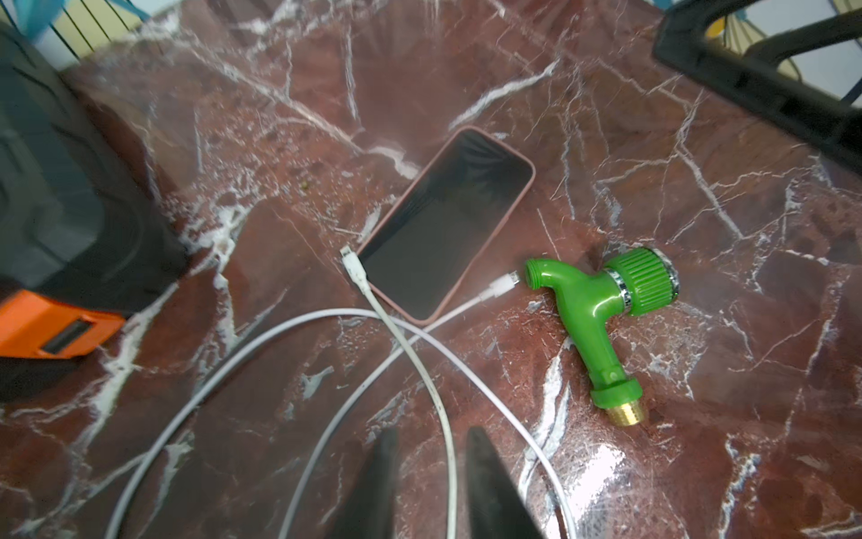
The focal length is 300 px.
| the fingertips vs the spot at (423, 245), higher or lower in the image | lower |
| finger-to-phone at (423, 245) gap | 14.4 cm |
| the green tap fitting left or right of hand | right |
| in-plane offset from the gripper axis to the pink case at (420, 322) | 0.7 cm to the left; 3.7 cm down |
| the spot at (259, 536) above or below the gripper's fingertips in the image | below |
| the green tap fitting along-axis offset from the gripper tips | 9.8 cm |
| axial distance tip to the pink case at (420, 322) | 10.6 cm |
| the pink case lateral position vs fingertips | 0.7 cm to the left |
